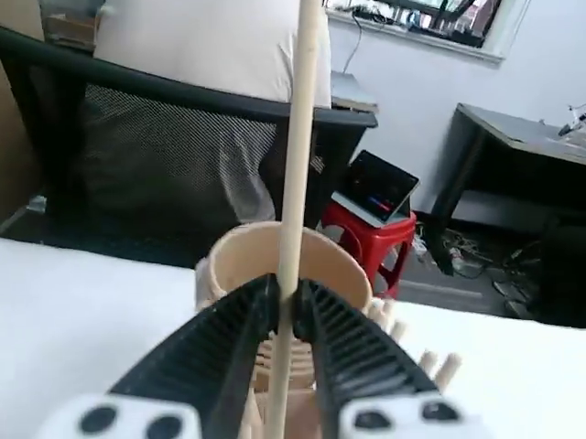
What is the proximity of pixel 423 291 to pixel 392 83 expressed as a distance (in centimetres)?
96.3

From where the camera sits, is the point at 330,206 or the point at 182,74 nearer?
the point at 182,74

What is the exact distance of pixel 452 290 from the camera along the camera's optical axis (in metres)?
1.73

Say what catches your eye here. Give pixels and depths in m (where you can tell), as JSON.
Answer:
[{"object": "black mesh chair", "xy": [136, 118]}, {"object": "upright chopstick", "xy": [301, 138]}, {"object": "red stool", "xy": [378, 248], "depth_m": 1.310}]

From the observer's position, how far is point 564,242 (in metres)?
1.63

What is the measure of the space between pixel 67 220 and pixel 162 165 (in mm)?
202

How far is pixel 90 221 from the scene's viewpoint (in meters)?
0.67

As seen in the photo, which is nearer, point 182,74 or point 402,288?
point 182,74

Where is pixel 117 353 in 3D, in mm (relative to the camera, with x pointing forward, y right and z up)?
(340, -139, -114)

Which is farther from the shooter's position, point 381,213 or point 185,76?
point 381,213

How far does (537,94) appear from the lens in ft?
6.45

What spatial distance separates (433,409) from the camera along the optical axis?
7.8 centimetres

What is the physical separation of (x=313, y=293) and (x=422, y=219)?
7.342 ft

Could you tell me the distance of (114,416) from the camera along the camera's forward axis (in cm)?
7.5

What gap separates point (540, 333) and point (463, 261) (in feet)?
5.11

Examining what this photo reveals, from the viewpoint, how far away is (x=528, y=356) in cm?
43.6

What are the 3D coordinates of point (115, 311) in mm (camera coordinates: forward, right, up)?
(376, -155, -88)

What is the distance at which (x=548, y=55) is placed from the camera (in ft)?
6.22
